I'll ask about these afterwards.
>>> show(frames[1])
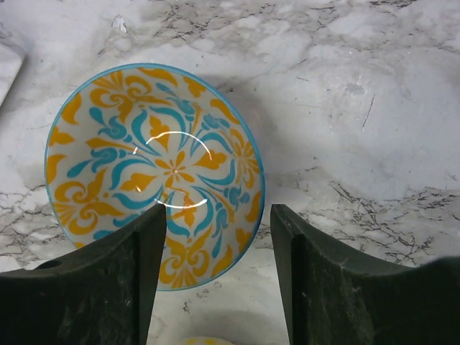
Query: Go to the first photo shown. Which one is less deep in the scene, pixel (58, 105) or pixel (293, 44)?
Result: pixel (293, 44)
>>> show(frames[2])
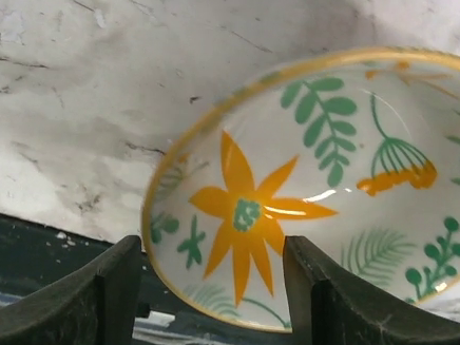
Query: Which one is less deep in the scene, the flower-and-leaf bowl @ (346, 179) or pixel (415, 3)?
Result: pixel (415, 3)
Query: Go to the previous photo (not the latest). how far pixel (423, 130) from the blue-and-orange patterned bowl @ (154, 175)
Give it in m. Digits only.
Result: 0.174
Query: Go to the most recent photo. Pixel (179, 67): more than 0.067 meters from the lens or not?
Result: yes
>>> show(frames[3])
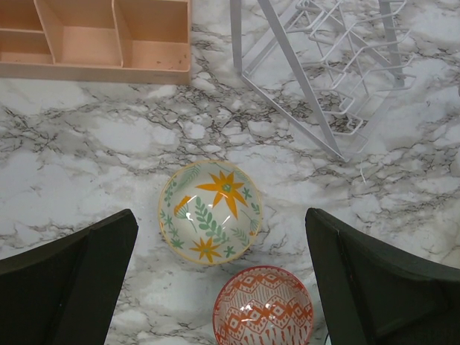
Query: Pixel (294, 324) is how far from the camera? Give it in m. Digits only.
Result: 0.356
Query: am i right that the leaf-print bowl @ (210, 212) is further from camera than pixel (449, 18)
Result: no
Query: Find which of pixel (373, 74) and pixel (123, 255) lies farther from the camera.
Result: pixel (373, 74)
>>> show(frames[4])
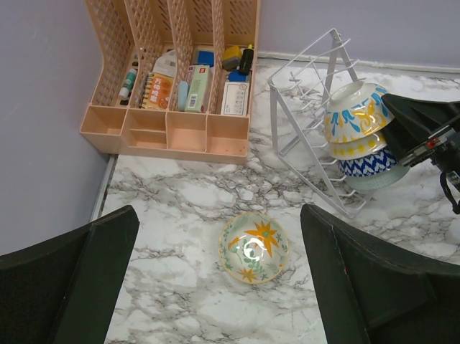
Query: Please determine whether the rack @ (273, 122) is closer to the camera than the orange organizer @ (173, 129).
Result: yes
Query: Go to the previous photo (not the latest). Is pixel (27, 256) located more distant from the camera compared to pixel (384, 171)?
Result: no
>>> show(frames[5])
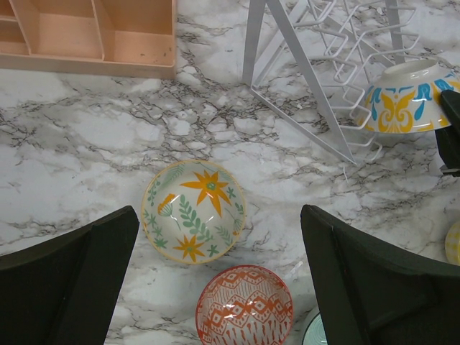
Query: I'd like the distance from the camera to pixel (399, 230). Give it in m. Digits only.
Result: 0.428
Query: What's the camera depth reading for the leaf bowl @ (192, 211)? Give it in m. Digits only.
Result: 0.374
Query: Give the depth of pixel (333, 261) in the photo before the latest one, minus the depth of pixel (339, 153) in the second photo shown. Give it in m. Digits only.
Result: -0.066
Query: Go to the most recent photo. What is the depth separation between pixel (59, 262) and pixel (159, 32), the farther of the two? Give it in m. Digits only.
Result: 0.292
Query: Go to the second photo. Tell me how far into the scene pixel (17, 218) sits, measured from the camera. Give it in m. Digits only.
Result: 0.190
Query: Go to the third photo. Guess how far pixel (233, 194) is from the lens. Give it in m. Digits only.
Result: 0.383
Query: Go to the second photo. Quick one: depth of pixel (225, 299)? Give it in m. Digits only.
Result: 0.159
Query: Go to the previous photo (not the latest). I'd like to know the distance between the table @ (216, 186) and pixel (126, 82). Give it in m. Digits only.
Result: 0.335
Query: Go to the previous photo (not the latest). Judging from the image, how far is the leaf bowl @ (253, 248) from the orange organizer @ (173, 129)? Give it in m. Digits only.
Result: 0.291
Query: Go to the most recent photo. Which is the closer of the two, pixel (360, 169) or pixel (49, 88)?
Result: pixel (49, 88)
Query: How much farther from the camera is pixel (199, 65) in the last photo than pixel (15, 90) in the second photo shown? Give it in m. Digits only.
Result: 0.240
